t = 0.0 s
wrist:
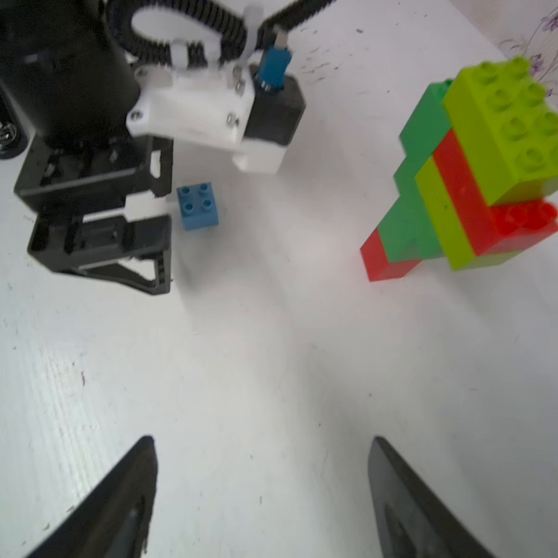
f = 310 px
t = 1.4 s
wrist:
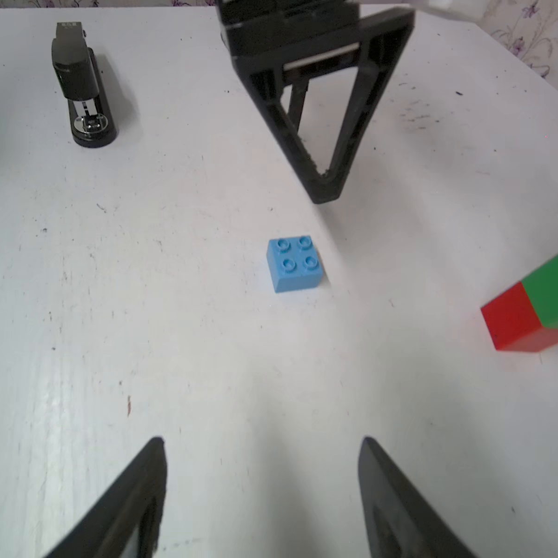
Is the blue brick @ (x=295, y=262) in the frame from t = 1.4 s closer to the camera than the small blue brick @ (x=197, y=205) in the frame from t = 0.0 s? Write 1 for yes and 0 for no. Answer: 1
